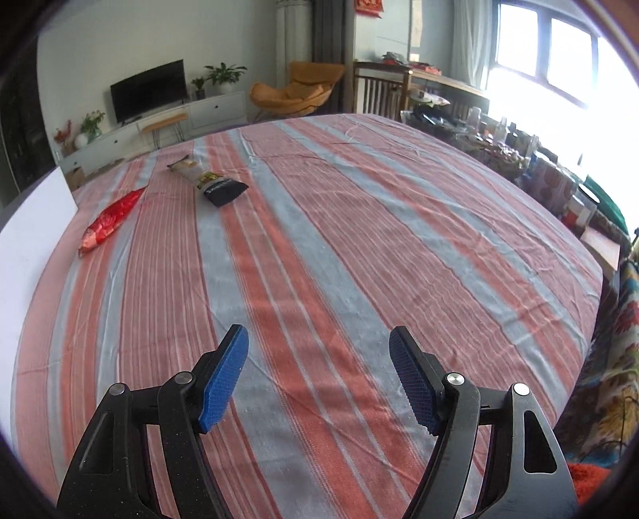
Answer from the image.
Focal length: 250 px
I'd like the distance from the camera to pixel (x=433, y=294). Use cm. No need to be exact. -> about 17 cm
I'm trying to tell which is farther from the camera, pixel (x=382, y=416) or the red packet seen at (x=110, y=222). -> the red packet seen at (x=110, y=222)
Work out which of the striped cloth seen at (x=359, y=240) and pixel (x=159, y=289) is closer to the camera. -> pixel (x=159, y=289)
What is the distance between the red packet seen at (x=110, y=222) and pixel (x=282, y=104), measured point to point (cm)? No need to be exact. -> about 175 cm
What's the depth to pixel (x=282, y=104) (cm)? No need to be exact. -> about 154 cm
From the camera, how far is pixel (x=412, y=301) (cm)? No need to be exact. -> about 17 cm
